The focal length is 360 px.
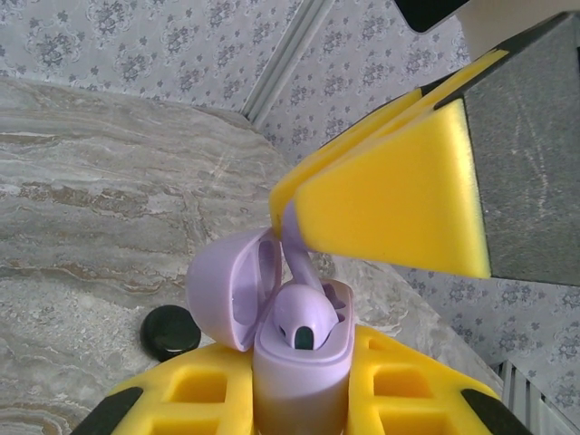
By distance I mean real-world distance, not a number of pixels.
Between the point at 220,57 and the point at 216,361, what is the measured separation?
0.713 meters

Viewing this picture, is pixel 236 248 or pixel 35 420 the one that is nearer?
pixel 236 248

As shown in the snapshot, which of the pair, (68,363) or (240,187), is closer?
(68,363)

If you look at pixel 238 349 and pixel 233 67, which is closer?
pixel 238 349

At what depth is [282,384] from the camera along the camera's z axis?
0.064 meters

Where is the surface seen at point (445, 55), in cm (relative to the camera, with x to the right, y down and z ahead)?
(26.7, -28.7, 62.2)

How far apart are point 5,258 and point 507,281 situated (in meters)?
0.693

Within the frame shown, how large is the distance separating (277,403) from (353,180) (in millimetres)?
45

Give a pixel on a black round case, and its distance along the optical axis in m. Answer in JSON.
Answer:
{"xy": [170, 331], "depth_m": 0.288}

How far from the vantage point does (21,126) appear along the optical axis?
0.385m

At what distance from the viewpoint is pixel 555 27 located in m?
0.068

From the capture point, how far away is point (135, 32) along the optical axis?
21.06 inches

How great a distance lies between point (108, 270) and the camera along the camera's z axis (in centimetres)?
31.6

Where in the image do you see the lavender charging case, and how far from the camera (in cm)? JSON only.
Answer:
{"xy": [299, 372], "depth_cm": 6.3}

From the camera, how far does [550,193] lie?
68 mm

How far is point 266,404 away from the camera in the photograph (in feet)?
0.219

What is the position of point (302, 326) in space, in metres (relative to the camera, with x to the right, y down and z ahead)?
(0.001, 0.020, 0.067)

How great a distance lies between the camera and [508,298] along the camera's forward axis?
2.030 ft
